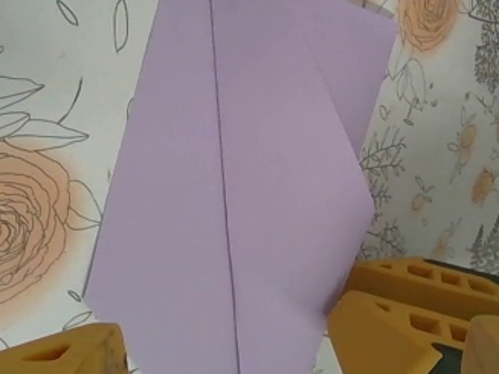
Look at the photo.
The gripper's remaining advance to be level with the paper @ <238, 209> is 9.2 cm.
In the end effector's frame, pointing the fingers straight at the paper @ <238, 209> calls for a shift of 1.7 cm to the left and 3.4 cm down.
